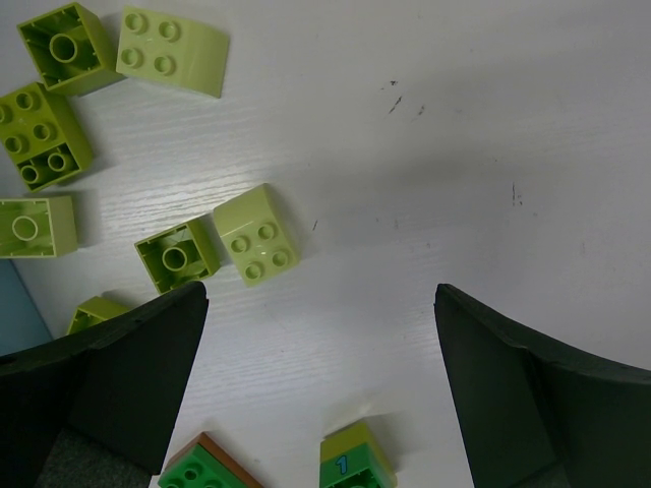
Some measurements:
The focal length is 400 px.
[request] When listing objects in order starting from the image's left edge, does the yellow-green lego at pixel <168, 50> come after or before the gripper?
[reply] Before.
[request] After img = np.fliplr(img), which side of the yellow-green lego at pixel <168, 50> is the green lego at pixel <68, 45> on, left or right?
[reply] Right.
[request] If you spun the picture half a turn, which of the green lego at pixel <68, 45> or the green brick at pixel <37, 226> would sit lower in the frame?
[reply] The green lego.
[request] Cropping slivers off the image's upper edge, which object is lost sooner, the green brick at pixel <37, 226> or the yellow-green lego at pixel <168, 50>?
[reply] The yellow-green lego.
